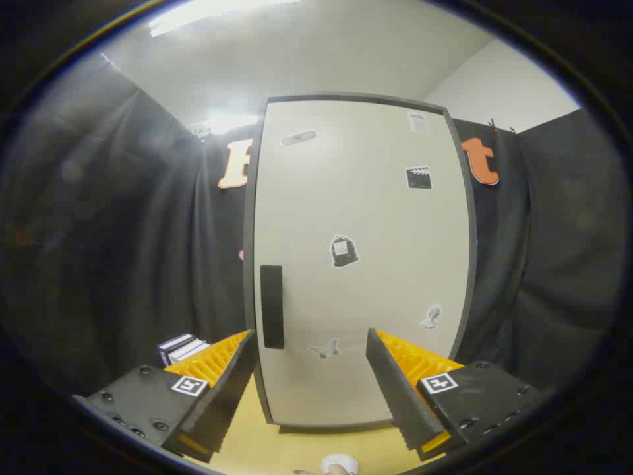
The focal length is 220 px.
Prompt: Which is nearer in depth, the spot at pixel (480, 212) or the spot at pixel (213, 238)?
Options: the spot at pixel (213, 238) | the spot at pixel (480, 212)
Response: the spot at pixel (480, 212)

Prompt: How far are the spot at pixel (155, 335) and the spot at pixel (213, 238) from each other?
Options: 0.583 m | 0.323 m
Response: 0.583 m

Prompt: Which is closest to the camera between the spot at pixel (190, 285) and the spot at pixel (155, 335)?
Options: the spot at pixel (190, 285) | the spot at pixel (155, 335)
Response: the spot at pixel (155, 335)

